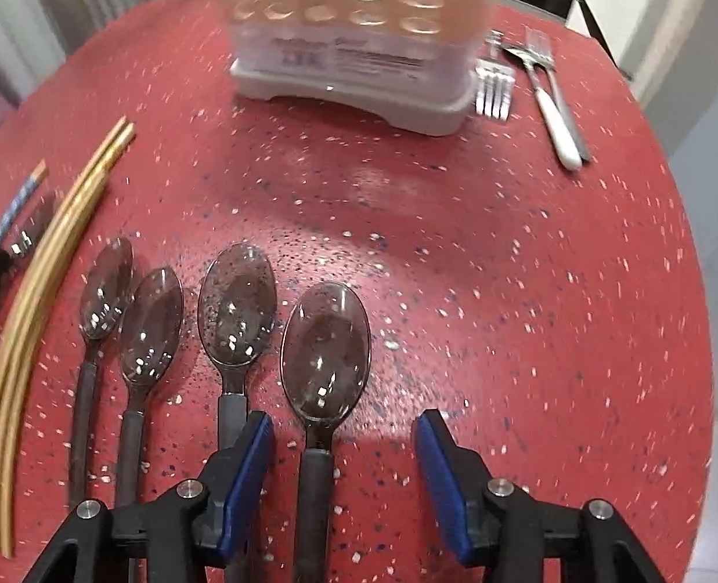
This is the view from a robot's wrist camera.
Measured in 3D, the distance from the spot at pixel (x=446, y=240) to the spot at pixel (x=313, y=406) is ten centimetres.
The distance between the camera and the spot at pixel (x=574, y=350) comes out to fourteen centimetres.
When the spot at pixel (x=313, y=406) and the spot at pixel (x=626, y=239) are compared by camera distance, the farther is the spot at pixel (x=626, y=239).
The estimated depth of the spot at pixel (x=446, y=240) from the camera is seventeen centimetres.
